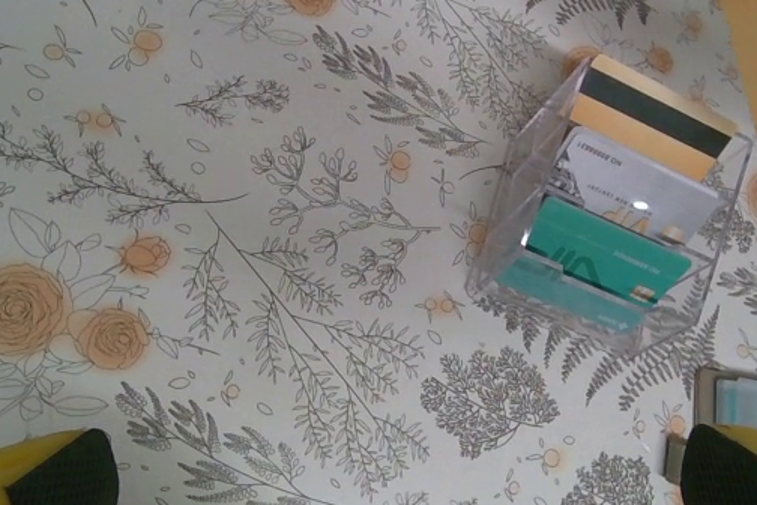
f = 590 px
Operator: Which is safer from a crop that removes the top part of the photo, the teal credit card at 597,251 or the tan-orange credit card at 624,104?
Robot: the teal credit card
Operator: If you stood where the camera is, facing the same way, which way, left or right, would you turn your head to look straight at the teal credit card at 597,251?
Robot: right
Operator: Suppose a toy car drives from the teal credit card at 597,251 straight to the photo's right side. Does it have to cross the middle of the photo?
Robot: no
